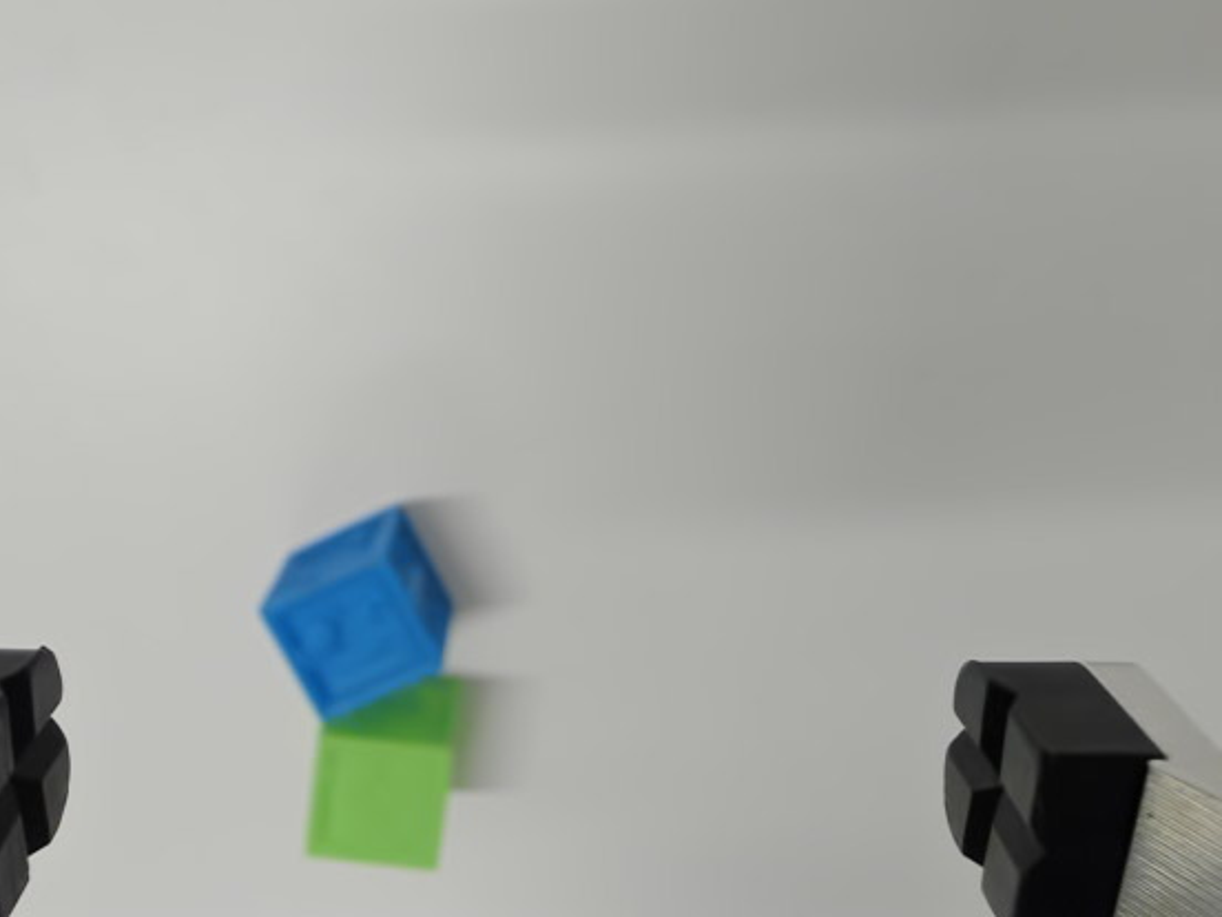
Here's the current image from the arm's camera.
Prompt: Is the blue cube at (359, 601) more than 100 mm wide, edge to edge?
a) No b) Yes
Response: a)

